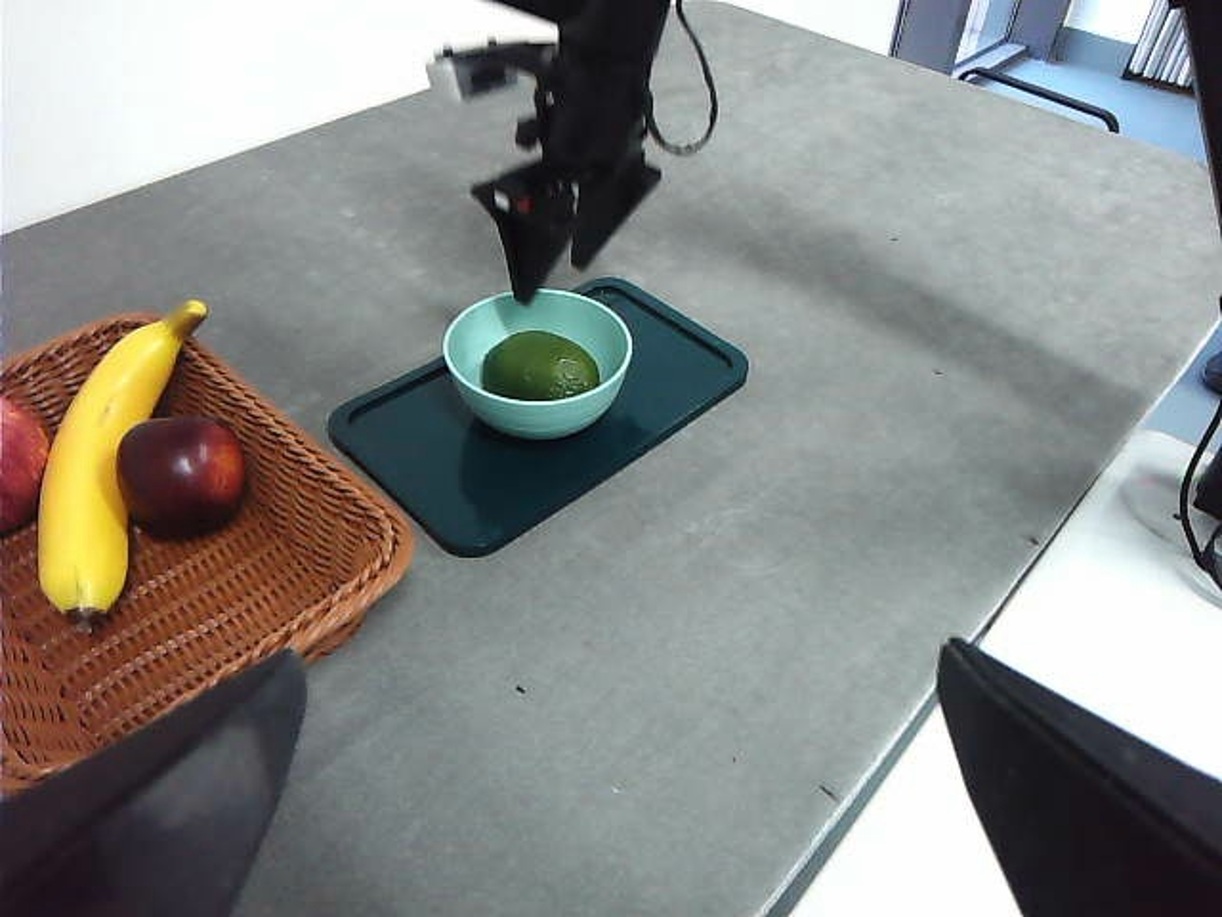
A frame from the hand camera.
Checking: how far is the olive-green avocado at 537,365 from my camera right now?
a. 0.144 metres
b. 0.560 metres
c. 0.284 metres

b. 0.560 metres

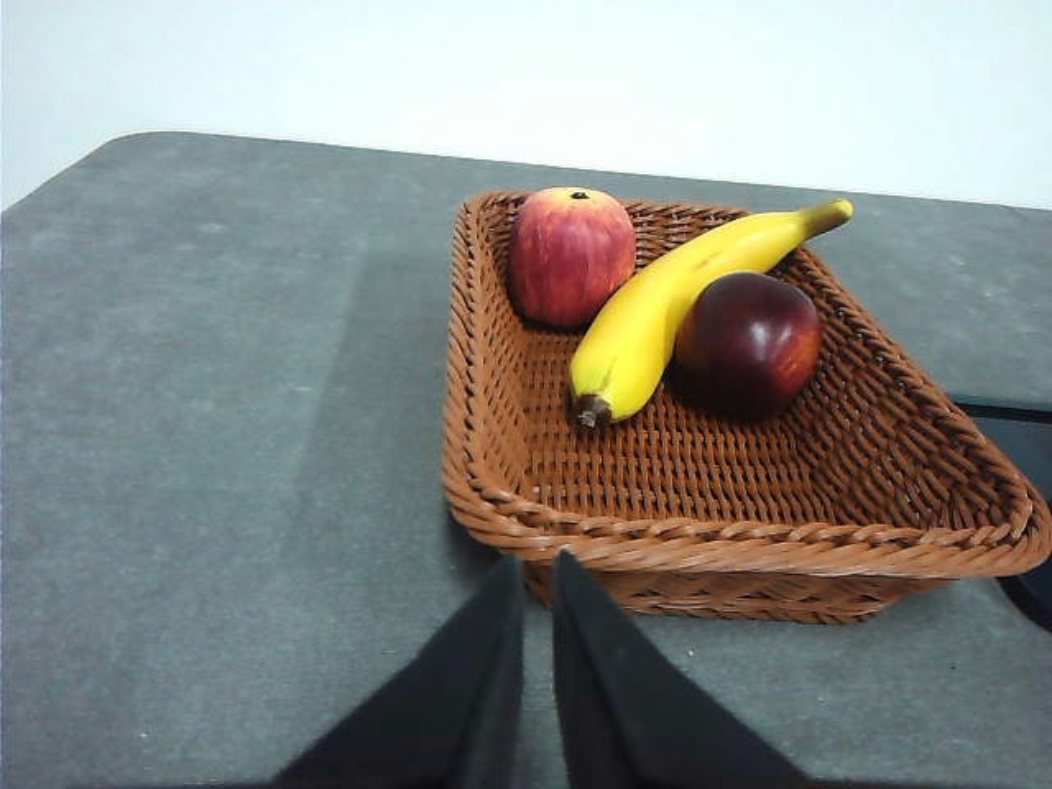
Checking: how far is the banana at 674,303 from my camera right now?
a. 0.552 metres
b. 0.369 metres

b. 0.369 metres

